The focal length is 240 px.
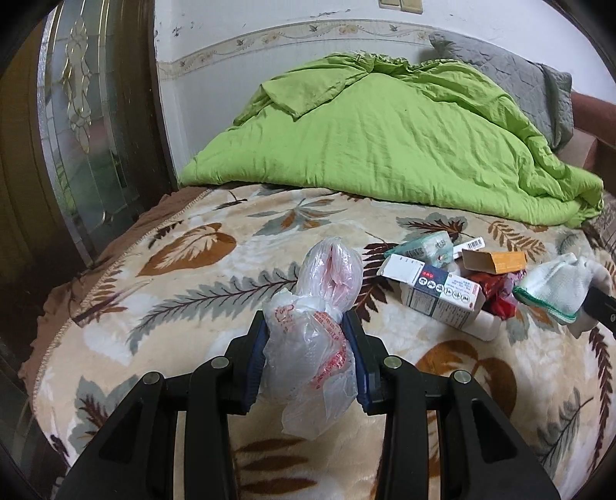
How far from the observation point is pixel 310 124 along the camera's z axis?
1.620 ft

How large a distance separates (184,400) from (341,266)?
0.297ft

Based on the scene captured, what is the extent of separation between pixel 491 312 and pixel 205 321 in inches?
12.46

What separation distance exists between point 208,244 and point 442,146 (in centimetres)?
55.4

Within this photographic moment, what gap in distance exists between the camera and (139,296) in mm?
257

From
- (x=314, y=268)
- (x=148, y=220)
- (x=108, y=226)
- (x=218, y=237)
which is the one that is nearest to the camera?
(x=314, y=268)

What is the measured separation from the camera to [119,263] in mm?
323

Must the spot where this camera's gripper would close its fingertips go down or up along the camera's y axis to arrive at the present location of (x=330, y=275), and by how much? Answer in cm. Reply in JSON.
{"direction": "up", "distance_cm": 2.5}

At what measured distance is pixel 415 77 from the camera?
573mm

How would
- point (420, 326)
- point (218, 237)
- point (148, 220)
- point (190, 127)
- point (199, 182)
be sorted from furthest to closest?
point (190, 127) > point (199, 182) > point (148, 220) > point (218, 237) > point (420, 326)

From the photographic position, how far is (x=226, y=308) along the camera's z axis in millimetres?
245

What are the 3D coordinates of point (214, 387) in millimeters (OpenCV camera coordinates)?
(-29, 41, 62)

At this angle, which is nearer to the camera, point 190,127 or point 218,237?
point 218,237

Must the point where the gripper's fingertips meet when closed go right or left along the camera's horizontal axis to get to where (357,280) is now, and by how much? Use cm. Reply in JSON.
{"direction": "right", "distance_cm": 2.6}

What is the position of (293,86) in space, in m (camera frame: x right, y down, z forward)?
(-0.037, -0.467, 0.529)

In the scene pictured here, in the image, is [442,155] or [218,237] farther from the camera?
[442,155]

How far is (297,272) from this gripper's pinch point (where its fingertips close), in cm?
15.0

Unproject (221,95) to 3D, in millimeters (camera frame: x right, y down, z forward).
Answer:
(-359, -675, 780)

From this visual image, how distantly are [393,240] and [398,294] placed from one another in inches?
4.54

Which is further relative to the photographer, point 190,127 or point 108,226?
point 190,127

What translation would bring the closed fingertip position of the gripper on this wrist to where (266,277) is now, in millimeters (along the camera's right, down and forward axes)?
(-49, -9, 150)

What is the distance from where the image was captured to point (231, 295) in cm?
26.2

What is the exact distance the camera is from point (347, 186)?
1.559 feet

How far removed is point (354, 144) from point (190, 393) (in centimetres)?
52.3

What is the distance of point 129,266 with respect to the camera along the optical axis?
0.315 metres

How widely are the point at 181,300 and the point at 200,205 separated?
0.298 m

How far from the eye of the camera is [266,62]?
0.678 m
